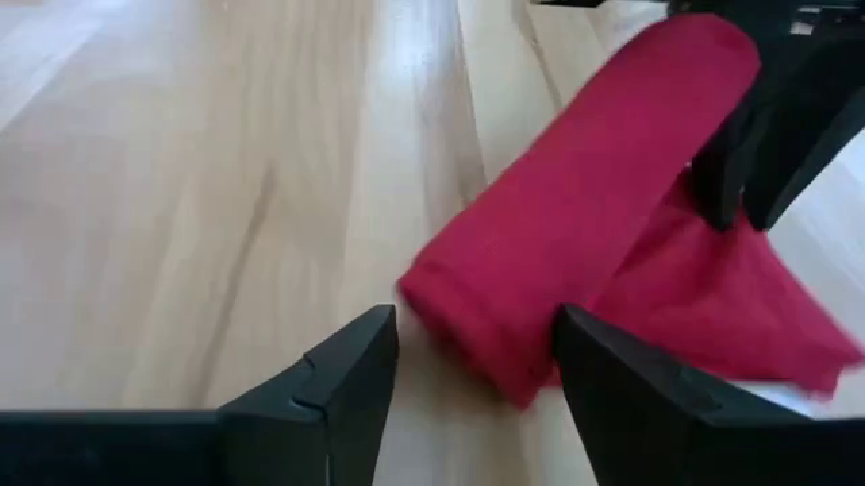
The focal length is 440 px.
1. Looking at the wrist camera feed, what's the up/down separation between the towel @ (584, 234) and the gripper's pointing line? (in mm)
Up by 17 millimetres
2. the depth at the towel @ (584, 234)? (in mm)
Approximately 116 millimetres
3. lateral offset of the towel @ (584, 234) from the gripper fingers? (in mm)
Right by 29 millimetres
